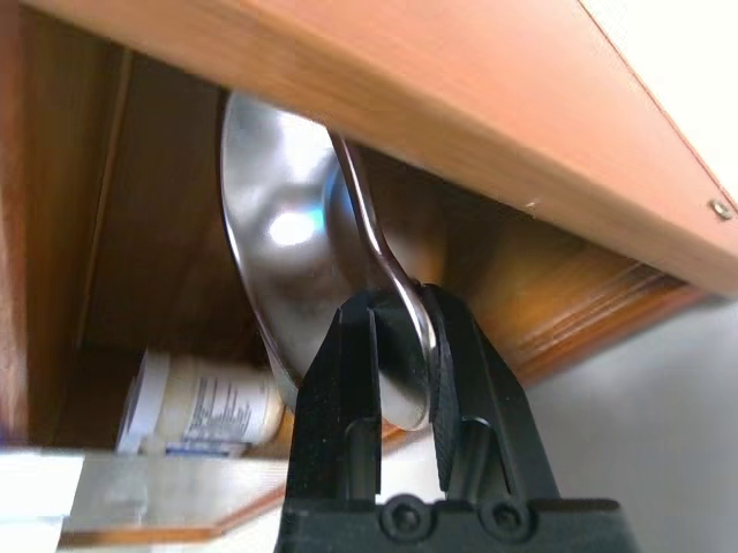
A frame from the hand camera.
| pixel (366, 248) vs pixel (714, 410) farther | pixel (714, 410) |
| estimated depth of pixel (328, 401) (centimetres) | 7.6 |
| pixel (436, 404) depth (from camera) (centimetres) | 8.9 |
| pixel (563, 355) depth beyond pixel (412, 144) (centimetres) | 9.0 |
